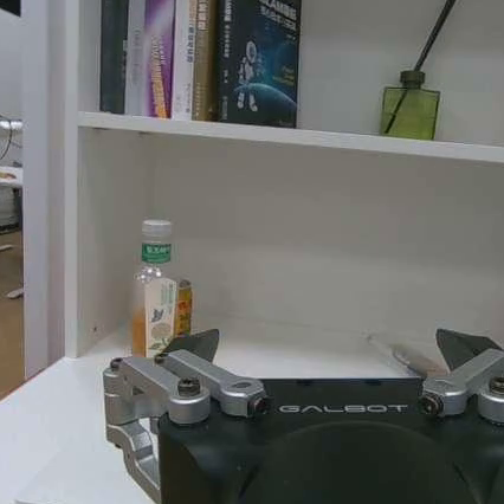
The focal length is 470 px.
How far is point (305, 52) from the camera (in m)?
0.762
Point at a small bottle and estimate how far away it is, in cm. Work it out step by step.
Position in the image: (417, 103)
Endpoints: (384, 101), (437, 107)
Span in the image = √((437 − 384)² + (107 − 101)²) = 53 px
Actual span ≈ 8.2 cm
Distance = focal length × actual span / span in the image = 470 × 8.2 / 53 = 72.7 cm
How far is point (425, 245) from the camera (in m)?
0.795
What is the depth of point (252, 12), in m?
0.633
